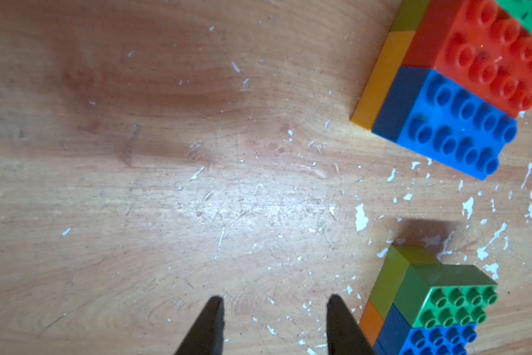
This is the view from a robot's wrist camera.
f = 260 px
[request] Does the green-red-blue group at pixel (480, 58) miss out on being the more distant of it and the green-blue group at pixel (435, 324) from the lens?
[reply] Yes
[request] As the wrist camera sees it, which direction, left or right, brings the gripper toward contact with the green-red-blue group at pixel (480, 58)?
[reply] Right
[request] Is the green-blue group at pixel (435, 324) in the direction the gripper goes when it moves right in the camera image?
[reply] Yes
